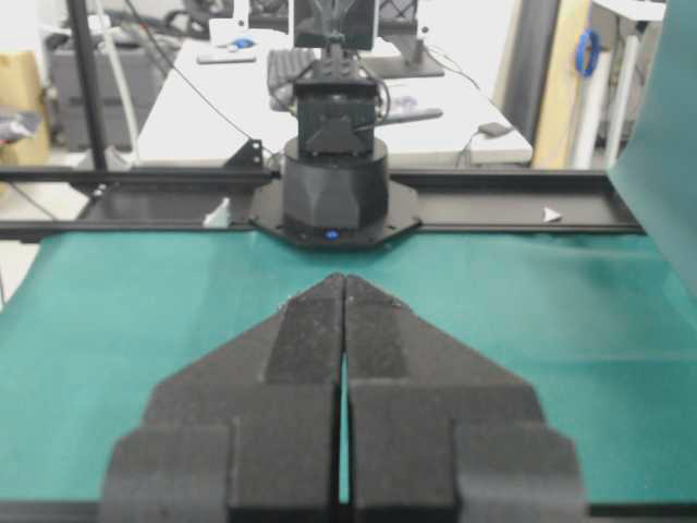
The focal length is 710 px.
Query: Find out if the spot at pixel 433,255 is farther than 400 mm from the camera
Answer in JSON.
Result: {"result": true}
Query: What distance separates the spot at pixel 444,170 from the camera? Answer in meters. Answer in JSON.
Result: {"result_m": 0.949}
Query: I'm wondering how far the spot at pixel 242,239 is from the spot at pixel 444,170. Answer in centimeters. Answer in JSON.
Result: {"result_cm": 30.8}
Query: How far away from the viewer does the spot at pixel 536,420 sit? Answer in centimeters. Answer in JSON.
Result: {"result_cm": 8.3}
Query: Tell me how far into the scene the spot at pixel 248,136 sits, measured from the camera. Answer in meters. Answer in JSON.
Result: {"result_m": 1.011}
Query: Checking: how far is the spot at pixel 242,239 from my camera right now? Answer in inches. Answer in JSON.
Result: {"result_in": 31.4}
